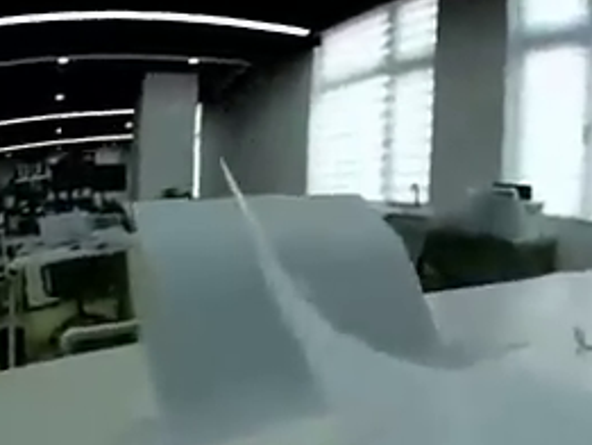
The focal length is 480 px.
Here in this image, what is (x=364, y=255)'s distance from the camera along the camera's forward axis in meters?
0.374

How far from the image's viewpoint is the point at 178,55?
5.085 meters

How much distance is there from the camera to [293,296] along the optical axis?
0.326 metres

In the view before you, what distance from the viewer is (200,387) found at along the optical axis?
26.8 centimetres

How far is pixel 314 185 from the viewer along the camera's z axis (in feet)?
15.614

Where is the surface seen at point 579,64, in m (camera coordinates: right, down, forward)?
(1.526, -1.004, 2.320)

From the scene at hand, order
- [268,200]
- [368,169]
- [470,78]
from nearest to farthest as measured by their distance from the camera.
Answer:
[268,200], [470,78], [368,169]

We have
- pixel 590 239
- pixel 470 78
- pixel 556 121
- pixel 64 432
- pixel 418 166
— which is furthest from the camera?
pixel 418 166

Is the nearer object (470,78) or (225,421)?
(225,421)

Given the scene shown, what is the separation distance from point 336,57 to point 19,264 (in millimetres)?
3228

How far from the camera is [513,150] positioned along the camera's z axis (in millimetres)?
2730

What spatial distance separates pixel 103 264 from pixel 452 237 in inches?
92.89

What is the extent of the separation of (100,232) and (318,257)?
126.80 inches

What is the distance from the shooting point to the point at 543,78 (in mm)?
2540

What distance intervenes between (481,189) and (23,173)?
5.023 meters

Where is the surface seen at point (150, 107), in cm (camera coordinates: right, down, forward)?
(-171.0, -137.2, 531.0)

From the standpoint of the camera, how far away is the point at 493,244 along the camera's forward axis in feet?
7.639

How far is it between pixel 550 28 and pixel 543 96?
45.8 cm

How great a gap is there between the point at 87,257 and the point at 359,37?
2.895 m

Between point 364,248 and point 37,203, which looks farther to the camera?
point 37,203

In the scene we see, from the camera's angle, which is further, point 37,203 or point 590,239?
point 37,203

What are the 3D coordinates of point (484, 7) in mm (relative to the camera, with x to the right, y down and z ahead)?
(1155, -1532, 2881)

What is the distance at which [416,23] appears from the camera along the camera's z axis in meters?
3.506
